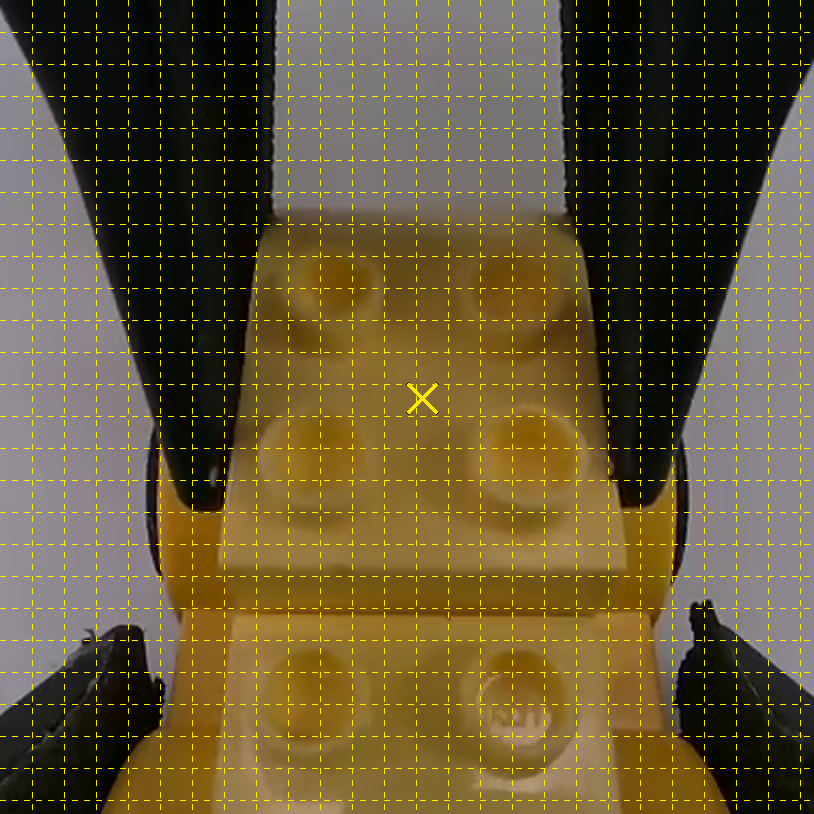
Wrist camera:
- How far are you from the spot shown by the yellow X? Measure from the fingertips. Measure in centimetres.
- About 3.8cm straight-line.
